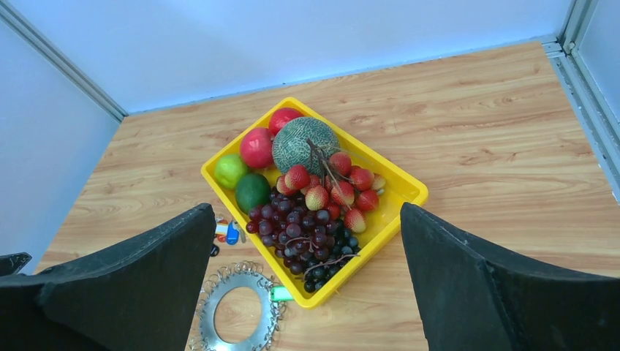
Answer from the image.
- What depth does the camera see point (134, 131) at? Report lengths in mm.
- Close to 917mm.
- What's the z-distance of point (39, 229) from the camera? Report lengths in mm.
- The depth is 774mm.
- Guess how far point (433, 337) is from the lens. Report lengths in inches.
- Looks like 4.3in.
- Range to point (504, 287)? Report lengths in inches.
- Estimated at 2.7in.
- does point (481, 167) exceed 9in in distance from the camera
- yes
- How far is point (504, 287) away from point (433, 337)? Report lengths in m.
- I get 0.052m.
